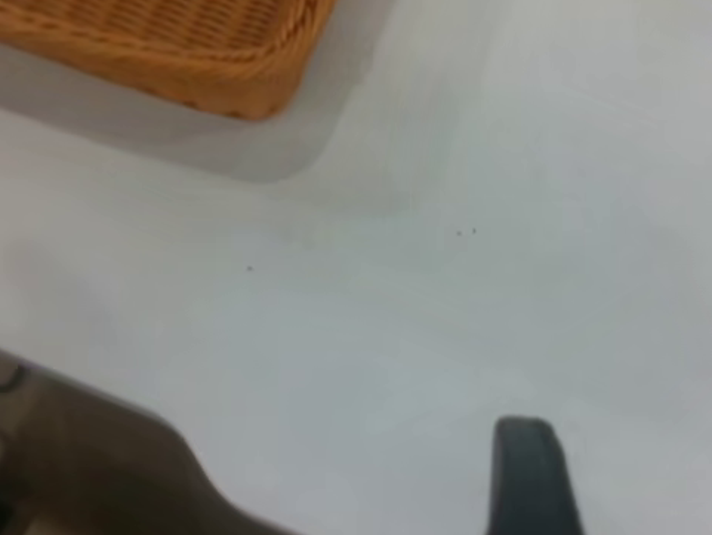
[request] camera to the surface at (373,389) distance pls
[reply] around 43.2 centimetres
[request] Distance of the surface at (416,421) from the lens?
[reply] around 42.5 centimetres
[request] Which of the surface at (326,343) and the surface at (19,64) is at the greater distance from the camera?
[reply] the surface at (19,64)
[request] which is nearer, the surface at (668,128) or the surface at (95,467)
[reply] the surface at (668,128)
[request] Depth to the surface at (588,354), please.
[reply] around 44.0 centimetres
